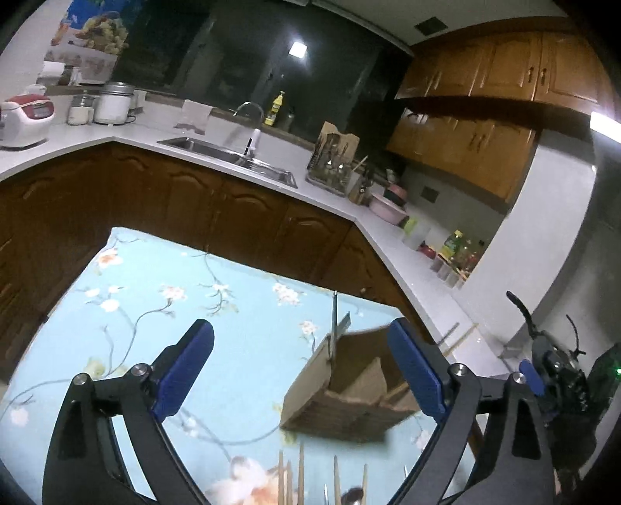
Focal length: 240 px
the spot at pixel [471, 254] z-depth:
102.3 centimetres
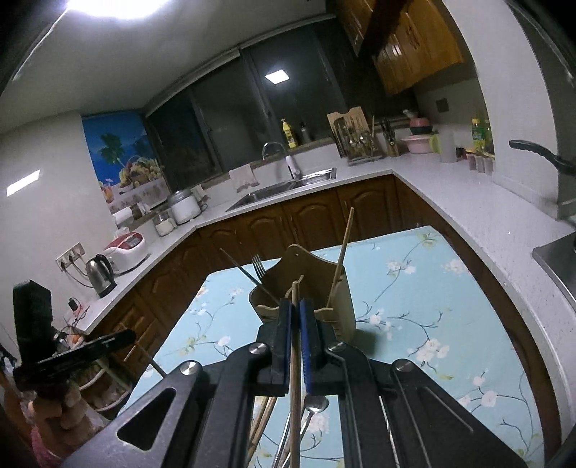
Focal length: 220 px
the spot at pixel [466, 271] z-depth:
37.5 centimetres
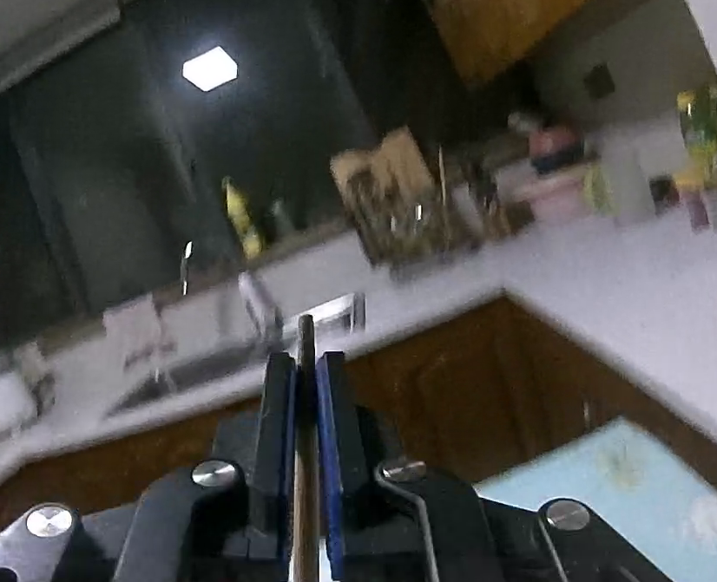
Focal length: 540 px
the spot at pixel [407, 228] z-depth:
158.1 centimetres
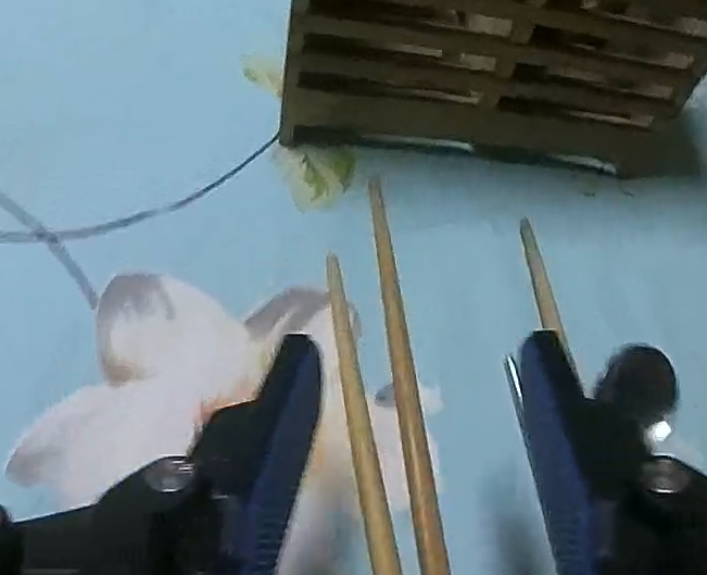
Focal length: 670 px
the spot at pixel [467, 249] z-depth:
22.2 centimetres
